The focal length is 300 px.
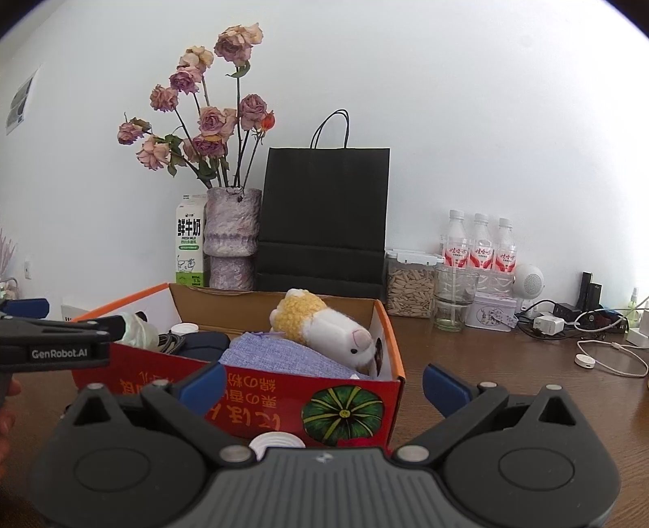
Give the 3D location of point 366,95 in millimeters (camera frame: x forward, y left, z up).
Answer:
(644, -100, 409)

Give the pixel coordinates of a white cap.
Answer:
(277,440)

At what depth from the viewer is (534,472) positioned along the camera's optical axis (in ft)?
0.123

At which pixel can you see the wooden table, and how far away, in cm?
(507, 361), 37.7 cm

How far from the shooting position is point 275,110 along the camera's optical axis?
68.4 centimetres

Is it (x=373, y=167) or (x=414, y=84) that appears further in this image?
(x=414, y=84)

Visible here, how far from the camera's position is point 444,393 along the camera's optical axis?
4.11 inches

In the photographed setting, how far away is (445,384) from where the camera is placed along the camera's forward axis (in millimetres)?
104

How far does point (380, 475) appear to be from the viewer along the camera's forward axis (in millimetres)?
46

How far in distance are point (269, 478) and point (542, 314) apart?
30.78 inches

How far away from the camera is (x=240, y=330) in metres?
0.437

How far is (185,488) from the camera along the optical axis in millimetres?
38

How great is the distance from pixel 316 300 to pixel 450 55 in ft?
2.349

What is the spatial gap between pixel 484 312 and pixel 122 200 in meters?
1.036

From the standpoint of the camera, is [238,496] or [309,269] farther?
[309,269]

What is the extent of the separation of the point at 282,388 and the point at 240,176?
50.6 centimetres

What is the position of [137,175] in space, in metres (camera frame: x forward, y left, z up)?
(0.775, 0.570, 0.286)

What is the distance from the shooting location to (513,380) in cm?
31.7
